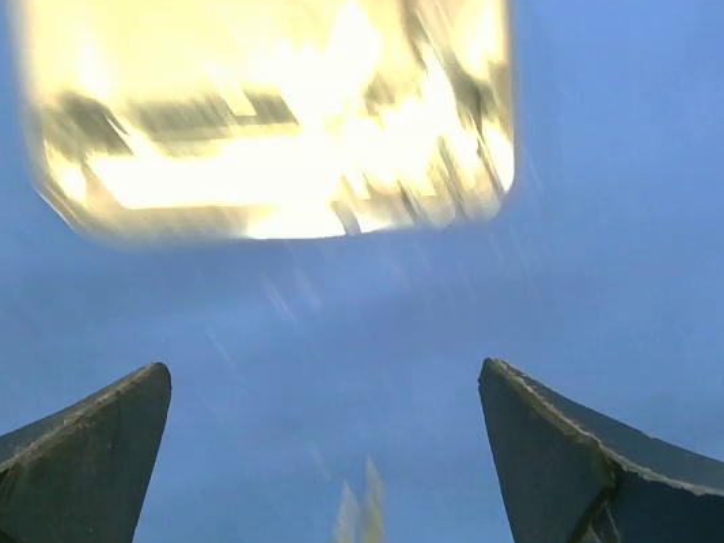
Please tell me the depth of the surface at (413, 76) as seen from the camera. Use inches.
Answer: 11.4 in
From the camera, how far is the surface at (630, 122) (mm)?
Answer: 317 mm
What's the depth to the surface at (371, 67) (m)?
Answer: 0.285 m
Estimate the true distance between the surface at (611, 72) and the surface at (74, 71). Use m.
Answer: 0.293 m
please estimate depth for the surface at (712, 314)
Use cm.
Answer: 33.7 cm
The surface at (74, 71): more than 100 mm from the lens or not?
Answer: yes
